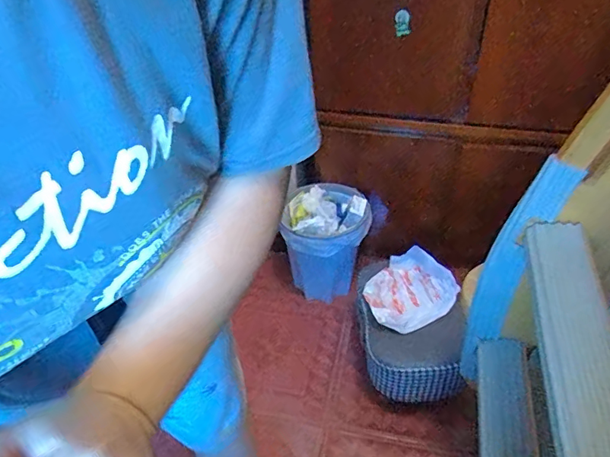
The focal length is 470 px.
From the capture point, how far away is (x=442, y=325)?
104.9 cm

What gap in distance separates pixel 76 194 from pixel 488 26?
1.106 meters

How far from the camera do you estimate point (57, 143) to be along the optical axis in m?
0.204

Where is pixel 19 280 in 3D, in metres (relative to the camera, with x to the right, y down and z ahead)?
(-0.129, 0.024, 0.217)

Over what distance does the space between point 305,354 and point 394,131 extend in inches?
27.19

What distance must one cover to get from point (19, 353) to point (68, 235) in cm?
7.6

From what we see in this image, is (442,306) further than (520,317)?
Yes

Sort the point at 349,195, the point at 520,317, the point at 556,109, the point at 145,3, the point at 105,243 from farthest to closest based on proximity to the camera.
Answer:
the point at 349,195 → the point at 556,109 → the point at 520,317 → the point at 105,243 → the point at 145,3

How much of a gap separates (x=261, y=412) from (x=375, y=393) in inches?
11.61

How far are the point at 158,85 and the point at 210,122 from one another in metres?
0.042

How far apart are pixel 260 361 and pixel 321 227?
0.398 metres

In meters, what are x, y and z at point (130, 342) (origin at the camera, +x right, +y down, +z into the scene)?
(-0.109, 0.072, 0.297)

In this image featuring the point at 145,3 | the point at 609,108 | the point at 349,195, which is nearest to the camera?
the point at 145,3

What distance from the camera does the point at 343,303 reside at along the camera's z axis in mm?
1375

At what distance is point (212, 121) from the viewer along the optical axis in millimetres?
259

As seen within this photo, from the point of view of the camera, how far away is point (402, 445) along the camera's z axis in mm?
1072

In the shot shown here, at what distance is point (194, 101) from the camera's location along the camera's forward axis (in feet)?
0.793

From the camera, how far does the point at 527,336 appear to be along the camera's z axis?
75.8cm

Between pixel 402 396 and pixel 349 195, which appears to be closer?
pixel 402 396

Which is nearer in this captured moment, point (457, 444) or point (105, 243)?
point (105, 243)

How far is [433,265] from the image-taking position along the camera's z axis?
1.138m

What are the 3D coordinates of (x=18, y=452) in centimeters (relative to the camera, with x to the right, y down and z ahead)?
(-12.3, 9.7, 20.5)

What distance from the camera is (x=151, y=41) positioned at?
0.687 feet
